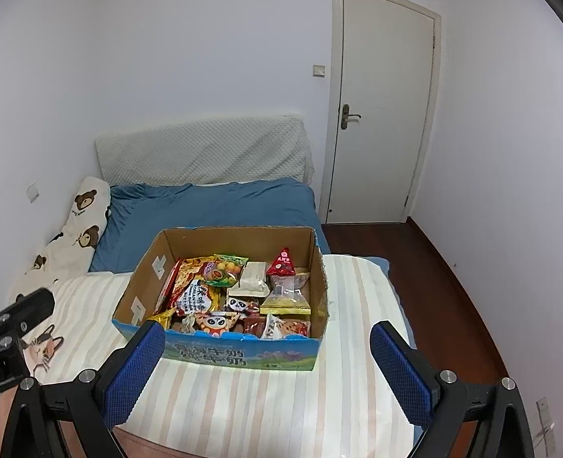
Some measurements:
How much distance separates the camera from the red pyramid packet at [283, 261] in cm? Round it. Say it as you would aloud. fifty centimetres
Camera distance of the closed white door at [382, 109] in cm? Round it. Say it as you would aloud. one hundred sixty-one centimetres
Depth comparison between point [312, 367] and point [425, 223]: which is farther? point [425, 223]
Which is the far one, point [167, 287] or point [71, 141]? point [71, 141]
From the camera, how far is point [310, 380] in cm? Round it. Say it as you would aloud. thirty-five centimetres
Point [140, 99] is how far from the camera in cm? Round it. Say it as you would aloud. one hundred thirty-five centimetres
